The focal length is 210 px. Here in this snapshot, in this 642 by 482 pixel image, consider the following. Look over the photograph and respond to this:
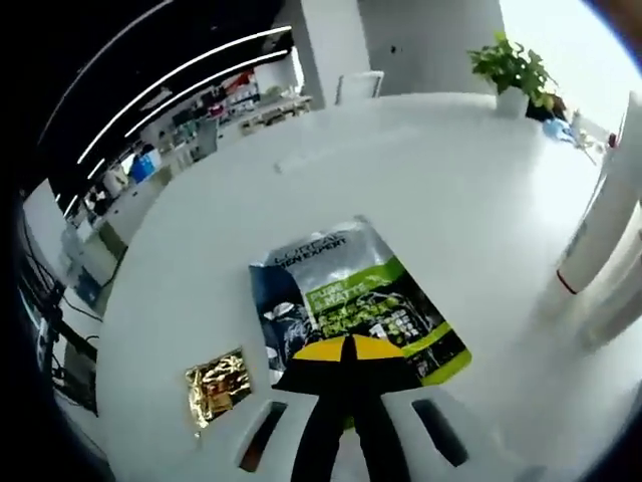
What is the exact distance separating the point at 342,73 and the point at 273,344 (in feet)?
9.002

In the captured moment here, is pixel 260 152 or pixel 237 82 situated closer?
pixel 260 152

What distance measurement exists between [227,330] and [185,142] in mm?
5045

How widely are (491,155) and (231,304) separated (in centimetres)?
41.8

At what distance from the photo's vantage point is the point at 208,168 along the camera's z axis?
1.766 ft

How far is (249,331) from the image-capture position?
0.467ft

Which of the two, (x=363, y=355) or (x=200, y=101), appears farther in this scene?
(x=200, y=101)

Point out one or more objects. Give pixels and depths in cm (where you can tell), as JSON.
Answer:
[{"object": "round white table", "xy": [421, 172], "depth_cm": 25.2}, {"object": "white tube", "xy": [602, 212]}, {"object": "potted plant", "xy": [512, 70]}, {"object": "small gold foil packet", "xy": [219, 382], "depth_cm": 11.4}]

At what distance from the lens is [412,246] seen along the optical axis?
0.170 m

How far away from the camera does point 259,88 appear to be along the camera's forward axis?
11.135 ft

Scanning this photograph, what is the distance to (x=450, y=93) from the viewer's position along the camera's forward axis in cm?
89.2

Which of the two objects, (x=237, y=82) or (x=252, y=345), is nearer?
(x=252, y=345)

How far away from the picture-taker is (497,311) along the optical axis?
0.112 m

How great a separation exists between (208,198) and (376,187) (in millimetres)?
322

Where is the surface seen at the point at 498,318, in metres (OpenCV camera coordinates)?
(0.105, 0.048, 0.108)

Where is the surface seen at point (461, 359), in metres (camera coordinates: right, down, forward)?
(0.071, 0.067, 0.098)

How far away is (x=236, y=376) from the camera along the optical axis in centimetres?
11.7

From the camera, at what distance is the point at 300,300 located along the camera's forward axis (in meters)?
0.152
